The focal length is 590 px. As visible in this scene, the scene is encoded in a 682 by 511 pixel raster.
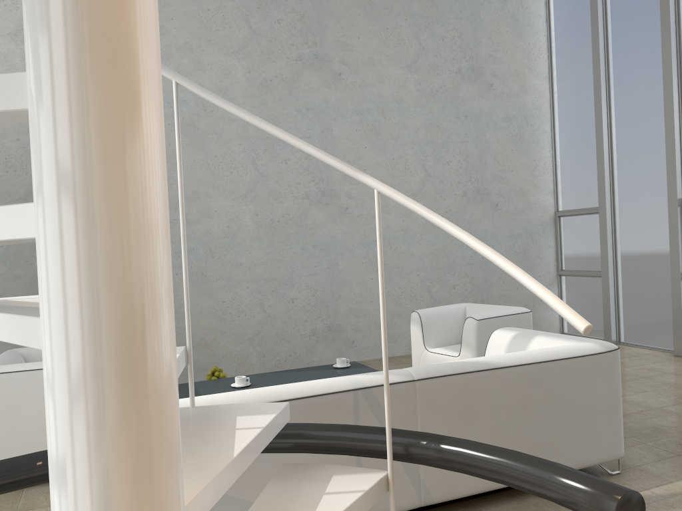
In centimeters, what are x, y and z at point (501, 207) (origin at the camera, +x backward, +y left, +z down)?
(-742, -201, -61)

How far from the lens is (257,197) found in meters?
6.22

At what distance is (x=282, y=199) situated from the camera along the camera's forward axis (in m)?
6.33

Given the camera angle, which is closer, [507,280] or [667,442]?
[667,442]

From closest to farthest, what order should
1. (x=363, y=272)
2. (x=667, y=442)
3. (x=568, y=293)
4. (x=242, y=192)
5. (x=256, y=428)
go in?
(x=256, y=428), (x=667, y=442), (x=242, y=192), (x=363, y=272), (x=568, y=293)

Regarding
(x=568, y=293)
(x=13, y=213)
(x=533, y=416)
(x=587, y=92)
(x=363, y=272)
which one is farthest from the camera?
(x=568, y=293)

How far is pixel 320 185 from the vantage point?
6.49 meters

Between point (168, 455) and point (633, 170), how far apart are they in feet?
22.5

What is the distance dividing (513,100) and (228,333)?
4574 millimetres

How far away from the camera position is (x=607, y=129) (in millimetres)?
6884

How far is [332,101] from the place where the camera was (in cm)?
655

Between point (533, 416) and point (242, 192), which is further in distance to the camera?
point (242, 192)

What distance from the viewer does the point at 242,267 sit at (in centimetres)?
616

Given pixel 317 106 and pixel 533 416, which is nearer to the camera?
pixel 533 416

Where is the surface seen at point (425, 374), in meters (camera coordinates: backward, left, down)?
(-2.73, -0.39, 0.55)

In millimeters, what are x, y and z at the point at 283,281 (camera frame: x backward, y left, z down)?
(-6331, 618, 282)

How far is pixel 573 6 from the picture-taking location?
24.0 ft

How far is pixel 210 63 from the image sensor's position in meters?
6.04

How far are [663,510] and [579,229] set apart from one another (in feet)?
16.8

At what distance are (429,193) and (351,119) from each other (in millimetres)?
1287

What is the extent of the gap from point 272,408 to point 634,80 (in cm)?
633

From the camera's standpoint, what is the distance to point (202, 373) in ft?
19.7

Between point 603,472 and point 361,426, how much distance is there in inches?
76.8
